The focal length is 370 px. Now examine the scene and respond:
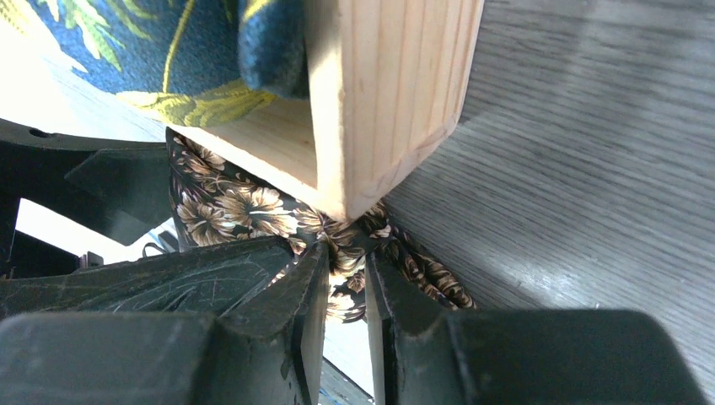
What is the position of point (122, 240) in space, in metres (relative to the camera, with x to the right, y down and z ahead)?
(-0.120, 0.018, 0.189)

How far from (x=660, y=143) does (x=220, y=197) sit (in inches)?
5.14

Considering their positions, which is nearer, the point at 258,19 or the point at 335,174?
the point at 258,19

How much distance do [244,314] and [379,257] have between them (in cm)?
5.7

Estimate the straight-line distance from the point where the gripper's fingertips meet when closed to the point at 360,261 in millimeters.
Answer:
18

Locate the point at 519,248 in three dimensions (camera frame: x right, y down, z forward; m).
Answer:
(0.050, 0.012, 0.109)

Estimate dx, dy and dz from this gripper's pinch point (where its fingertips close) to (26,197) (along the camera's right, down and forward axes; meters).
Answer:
(-0.136, -0.022, 0.005)

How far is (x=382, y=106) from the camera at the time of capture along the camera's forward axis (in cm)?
6.2

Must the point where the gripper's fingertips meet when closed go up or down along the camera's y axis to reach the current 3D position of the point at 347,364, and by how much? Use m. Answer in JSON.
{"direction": "down", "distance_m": 0.095}

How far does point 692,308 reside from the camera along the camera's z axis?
8.6 cm

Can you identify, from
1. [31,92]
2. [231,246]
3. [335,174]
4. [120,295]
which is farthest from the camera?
[31,92]

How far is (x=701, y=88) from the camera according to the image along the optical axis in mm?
64

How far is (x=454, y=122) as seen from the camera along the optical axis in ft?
0.313

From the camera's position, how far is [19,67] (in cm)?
40.2

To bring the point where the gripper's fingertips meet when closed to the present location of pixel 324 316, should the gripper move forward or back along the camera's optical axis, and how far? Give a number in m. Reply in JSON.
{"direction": "back", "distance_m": 0.030}

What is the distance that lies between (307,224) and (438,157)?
2.02 inches

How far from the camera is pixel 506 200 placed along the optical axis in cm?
10.3

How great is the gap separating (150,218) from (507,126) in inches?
6.90

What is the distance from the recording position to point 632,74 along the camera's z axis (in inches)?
2.74

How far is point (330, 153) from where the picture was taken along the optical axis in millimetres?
61

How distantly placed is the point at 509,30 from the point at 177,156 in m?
0.124

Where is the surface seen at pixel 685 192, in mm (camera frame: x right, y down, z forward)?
(69, -3, 74)

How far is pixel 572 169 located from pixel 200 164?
0.123m

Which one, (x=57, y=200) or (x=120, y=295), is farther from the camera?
(x=57, y=200)

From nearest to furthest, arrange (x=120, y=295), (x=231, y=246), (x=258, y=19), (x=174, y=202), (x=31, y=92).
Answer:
1. (x=258, y=19)
2. (x=120, y=295)
3. (x=231, y=246)
4. (x=174, y=202)
5. (x=31, y=92)

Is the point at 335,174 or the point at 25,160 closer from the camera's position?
the point at 335,174

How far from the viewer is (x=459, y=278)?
0.133 metres
